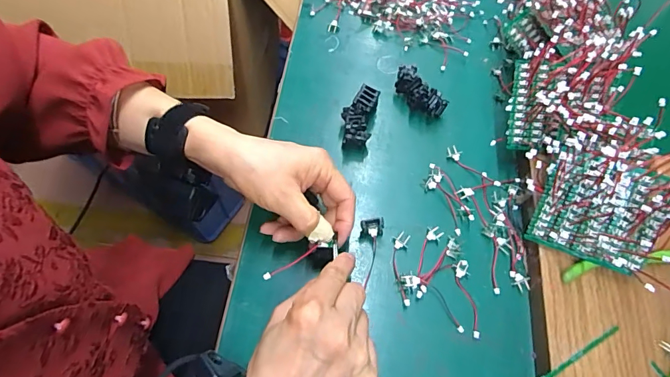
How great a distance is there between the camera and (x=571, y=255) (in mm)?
330

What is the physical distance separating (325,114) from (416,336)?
24.0 centimetres

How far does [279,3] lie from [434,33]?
10.06 inches

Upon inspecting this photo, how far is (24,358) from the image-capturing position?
0.23m

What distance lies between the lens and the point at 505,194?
0.39m

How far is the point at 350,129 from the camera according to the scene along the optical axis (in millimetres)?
394

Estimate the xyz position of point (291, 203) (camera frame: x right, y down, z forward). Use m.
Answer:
(-0.032, 0.011, 0.304)

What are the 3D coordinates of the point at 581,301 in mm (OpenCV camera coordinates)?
(198, 90, 317)

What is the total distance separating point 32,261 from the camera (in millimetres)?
230

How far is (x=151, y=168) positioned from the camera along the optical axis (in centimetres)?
110.0

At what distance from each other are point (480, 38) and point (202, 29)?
363 mm

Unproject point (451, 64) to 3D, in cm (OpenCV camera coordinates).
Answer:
(13.9, -14.8, 46.8)

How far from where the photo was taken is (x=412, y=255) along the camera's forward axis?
36.1 cm

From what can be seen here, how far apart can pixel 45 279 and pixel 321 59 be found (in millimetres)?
346

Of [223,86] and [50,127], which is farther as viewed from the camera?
[223,86]

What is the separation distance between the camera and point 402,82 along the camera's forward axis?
0.43 m

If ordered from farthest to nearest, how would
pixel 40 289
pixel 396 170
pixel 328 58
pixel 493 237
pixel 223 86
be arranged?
pixel 223 86 > pixel 328 58 > pixel 396 170 > pixel 493 237 > pixel 40 289

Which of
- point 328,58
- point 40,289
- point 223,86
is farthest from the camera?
point 223,86

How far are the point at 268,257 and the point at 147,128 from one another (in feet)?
0.48

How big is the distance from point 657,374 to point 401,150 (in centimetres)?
27.5

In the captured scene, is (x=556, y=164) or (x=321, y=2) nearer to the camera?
(x=556, y=164)

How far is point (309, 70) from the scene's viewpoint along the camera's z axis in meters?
0.47
